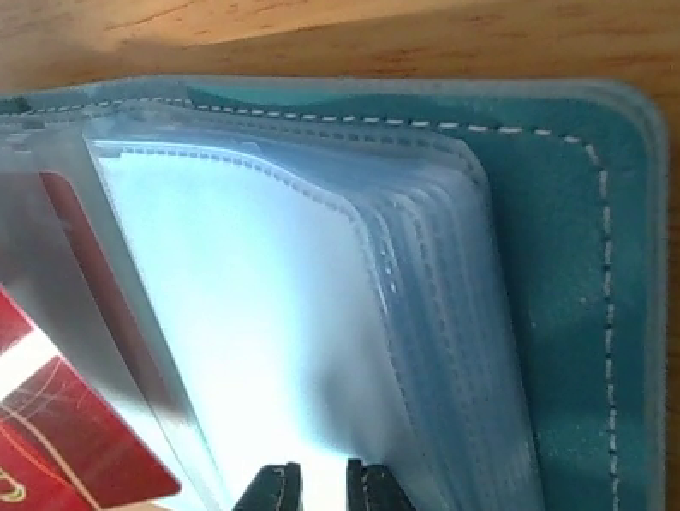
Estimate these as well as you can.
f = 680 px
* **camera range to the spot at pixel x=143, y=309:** 4.3 in
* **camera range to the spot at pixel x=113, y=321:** 4.7 in
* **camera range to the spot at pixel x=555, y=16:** 2.1 in
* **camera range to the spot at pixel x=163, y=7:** 3.4 in
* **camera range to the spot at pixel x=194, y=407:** 4.7 in
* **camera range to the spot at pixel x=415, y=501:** 3.2 in
